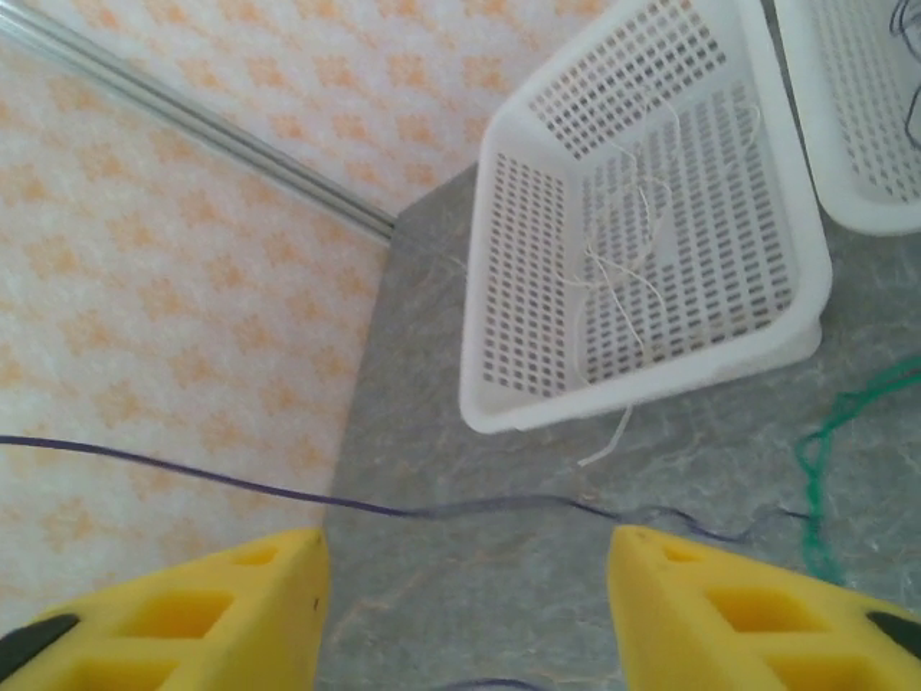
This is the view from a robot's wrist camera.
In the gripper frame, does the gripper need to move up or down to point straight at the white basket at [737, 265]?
down

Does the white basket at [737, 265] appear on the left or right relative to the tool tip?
right

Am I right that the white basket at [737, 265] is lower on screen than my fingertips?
no

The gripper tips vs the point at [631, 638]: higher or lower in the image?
higher

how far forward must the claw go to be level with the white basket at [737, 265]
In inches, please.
12.6

